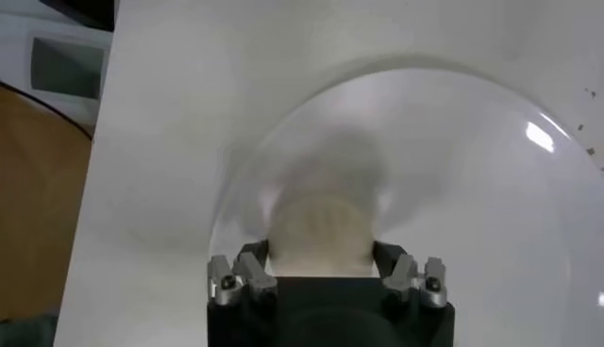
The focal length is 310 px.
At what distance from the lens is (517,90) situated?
26.2 cm

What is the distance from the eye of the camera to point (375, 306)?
0.148m

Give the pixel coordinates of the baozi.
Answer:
[321,234]

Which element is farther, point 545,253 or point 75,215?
point 75,215

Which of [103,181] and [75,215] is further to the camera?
[75,215]

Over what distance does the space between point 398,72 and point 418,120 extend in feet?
0.133

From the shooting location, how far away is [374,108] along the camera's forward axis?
241 mm

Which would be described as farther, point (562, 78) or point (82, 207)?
point (562, 78)

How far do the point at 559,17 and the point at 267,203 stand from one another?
0.293 m

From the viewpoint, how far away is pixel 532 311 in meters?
0.250

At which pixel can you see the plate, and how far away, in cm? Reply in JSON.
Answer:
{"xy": [492, 169], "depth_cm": 25.0}

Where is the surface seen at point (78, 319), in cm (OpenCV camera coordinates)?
(-17.4, 10.9, 23.8)

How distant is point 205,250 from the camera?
245 millimetres

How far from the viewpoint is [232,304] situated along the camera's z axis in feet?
0.478

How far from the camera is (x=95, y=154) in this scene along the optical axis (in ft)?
0.802

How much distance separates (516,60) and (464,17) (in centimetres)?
5.7

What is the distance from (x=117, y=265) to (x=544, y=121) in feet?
1.140

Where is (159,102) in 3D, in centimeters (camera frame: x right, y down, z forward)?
(-11.7, -6.0, 24.9)

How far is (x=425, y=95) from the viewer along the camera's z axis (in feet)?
0.790
